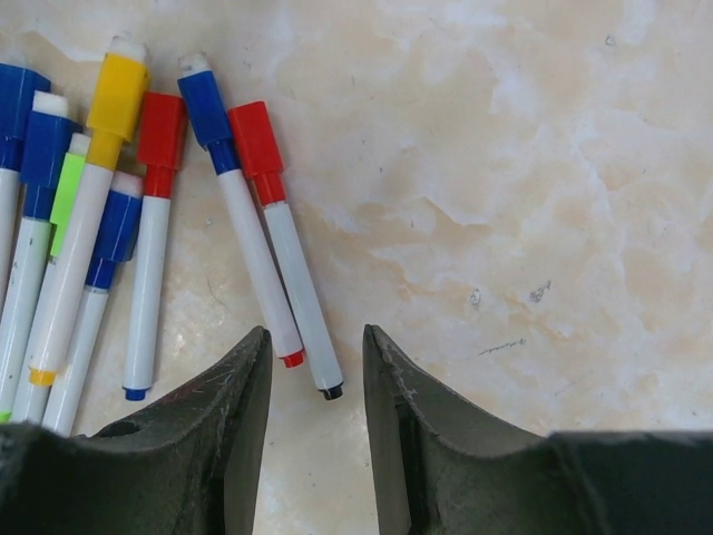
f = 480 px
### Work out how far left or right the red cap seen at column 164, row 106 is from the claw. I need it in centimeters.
left 5.0 centimeters

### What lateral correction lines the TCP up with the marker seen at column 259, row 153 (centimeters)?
left 2.0 centimeters

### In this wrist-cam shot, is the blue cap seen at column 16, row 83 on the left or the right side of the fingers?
left

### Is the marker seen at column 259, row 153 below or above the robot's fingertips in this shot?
above

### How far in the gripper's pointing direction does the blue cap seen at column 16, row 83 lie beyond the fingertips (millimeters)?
65 millimeters

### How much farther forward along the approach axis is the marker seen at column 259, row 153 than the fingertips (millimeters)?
54 millimeters

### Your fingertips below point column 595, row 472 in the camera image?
no

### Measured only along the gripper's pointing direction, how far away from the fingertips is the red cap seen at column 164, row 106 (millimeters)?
62 millimeters

